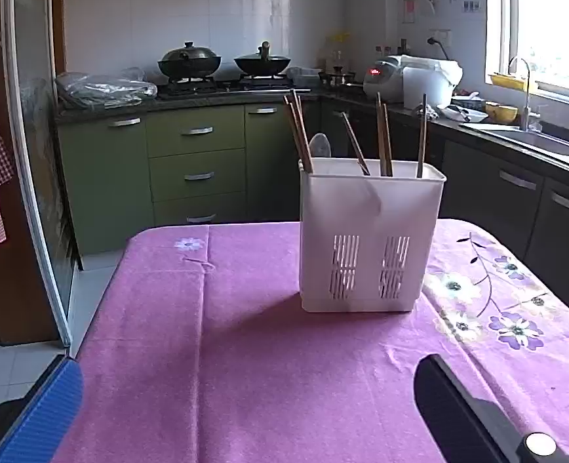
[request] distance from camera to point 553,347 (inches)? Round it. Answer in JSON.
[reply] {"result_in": 15}
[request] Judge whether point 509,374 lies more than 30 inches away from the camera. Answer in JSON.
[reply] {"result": false}
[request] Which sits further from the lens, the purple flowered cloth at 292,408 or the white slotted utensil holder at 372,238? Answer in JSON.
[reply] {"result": "white slotted utensil holder"}
